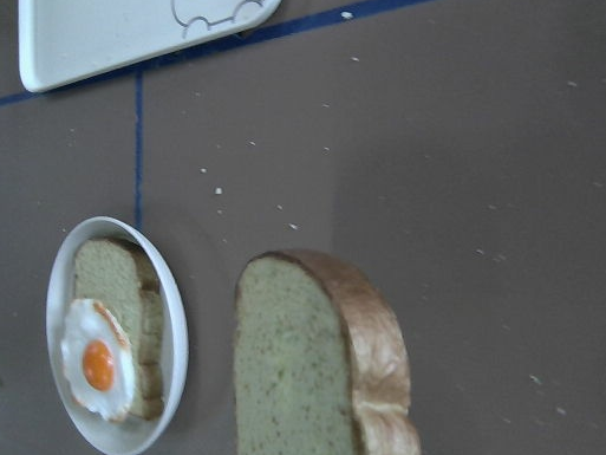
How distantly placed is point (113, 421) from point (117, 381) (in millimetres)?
38

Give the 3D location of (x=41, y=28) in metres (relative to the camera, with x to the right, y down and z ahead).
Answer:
(-0.278, -0.212, 0.593)

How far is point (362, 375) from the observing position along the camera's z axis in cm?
14.4

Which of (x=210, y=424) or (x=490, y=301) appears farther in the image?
(x=210, y=424)

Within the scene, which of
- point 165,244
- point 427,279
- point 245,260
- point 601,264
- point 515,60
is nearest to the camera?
point 601,264

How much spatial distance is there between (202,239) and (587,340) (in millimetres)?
280

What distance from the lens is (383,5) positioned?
0.32 metres

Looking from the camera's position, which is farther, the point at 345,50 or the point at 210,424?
the point at 210,424

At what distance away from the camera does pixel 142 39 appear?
1.556ft

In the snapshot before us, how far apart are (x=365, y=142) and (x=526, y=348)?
0.15m

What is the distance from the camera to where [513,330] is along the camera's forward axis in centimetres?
27.4

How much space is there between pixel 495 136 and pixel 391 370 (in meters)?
0.17

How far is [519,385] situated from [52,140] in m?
0.52

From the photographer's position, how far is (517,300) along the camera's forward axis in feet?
0.89

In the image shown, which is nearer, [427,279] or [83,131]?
[427,279]

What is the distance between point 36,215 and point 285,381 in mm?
525

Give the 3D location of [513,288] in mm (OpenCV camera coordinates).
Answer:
(107, 31, 274)

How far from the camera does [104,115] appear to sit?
1.701 ft

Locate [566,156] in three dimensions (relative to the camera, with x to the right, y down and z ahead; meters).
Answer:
(0.126, -0.034, 0.257)

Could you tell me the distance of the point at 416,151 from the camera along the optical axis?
30.9 centimetres

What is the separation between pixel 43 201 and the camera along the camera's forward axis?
1.962 feet

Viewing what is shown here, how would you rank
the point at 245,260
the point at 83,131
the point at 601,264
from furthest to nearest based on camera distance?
1. the point at 83,131
2. the point at 245,260
3. the point at 601,264

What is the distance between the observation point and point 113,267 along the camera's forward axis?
46.3 centimetres
